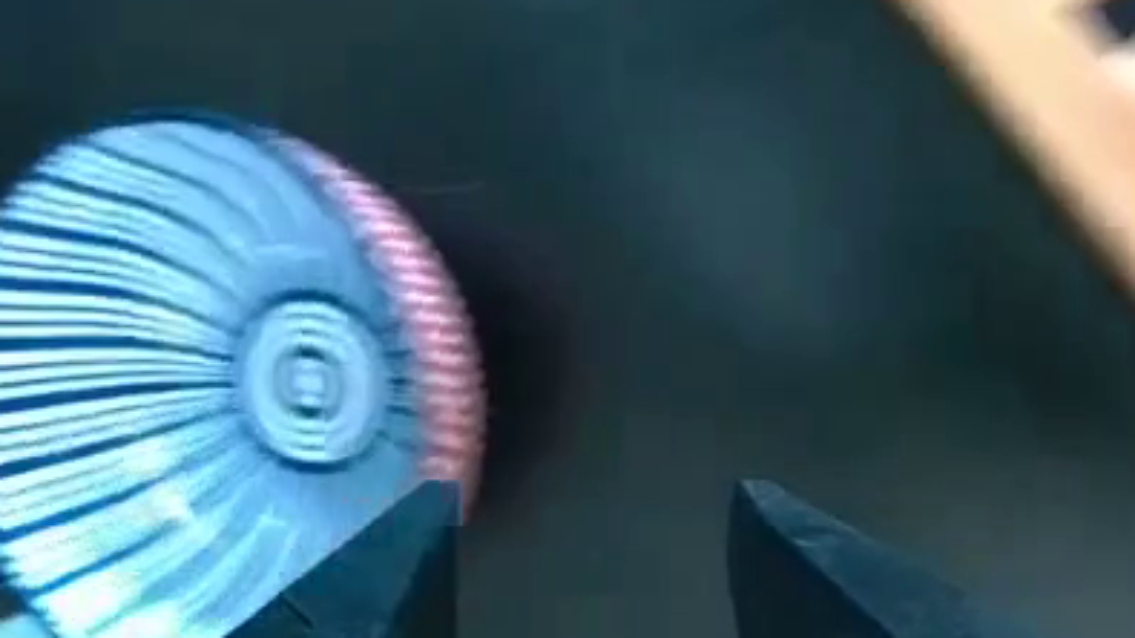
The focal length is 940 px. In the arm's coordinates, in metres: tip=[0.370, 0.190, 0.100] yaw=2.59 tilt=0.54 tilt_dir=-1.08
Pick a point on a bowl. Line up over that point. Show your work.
Bowl: pixel (199, 392)
Spot straight below the gripper: (787, 420)
Gap right in the picture ≈ -0.130 m
Gap up in the picture ≈ 0.002 m
Picture right, in the arm's axes = (cos(yaw), sin(yaw)) = (cos(2.59), sin(2.59)) = (-0.852, 0.524)
Picture up, in the arm's axes = (-sin(yaw), cos(yaw)) = (-0.524, -0.852)
Move = gap right × picture right + gap up × picture up = -0.130 × (-0.852, 0.524) + 0.002 × (-0.524, -0.852) = (0.110, -0.070) m
Target = tip + move = (0.370, 0.190) + (0.110, -0.070) = (0.480, 0.120) m
Length of the move = √(0.110² + (-0.070)²) = 0.130 m
Already lined up (within 0.02 m)? 0.130 ≥ 0.02, so no
